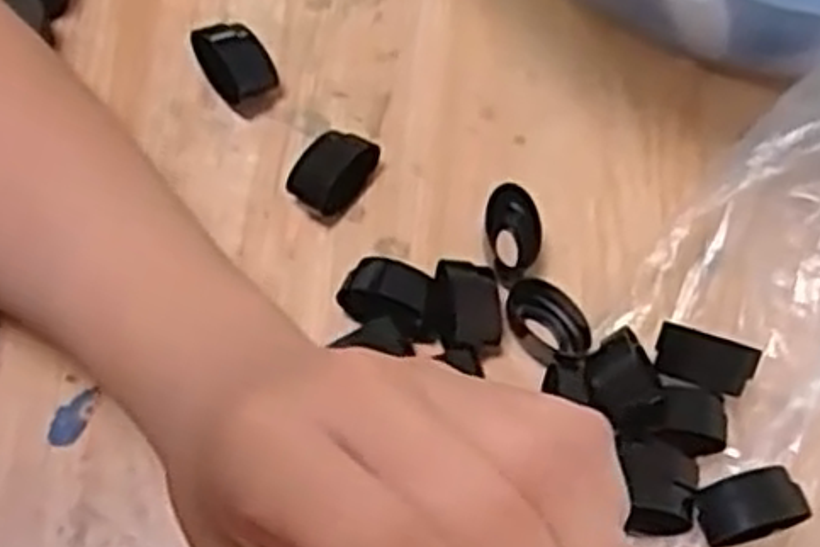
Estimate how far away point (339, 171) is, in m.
0.376
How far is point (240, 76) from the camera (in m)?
0.387
